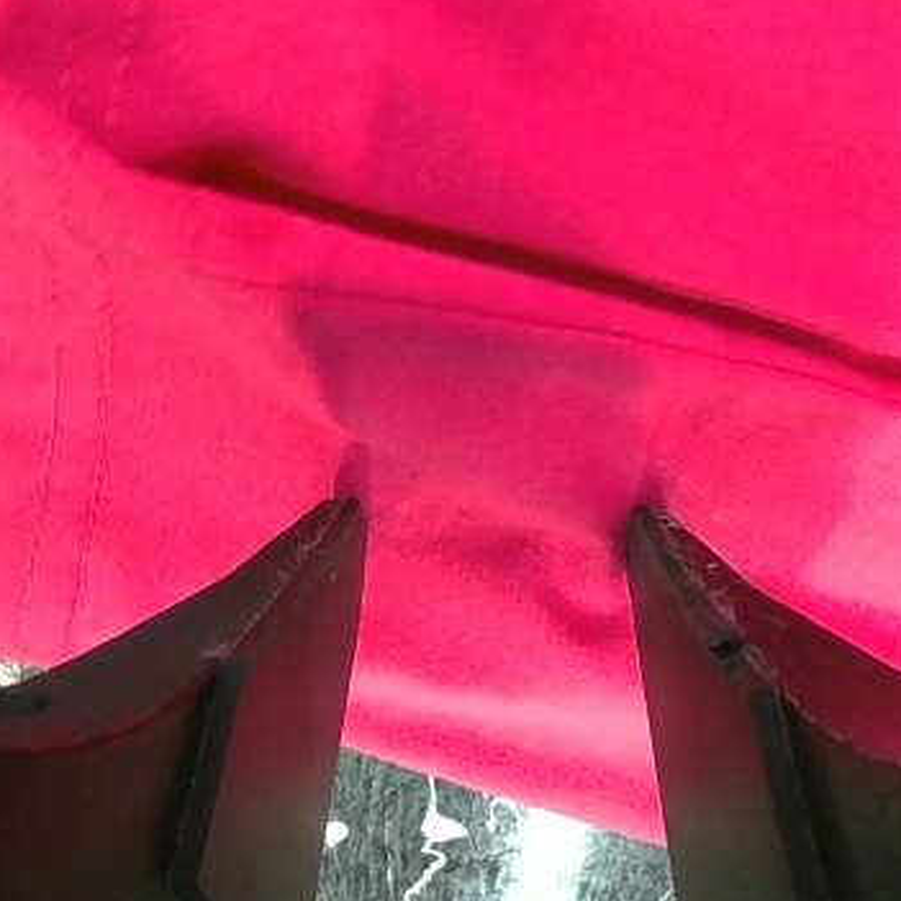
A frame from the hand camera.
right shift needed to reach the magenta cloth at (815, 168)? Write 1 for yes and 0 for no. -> 1
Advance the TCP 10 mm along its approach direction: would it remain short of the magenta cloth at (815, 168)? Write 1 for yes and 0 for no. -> 1
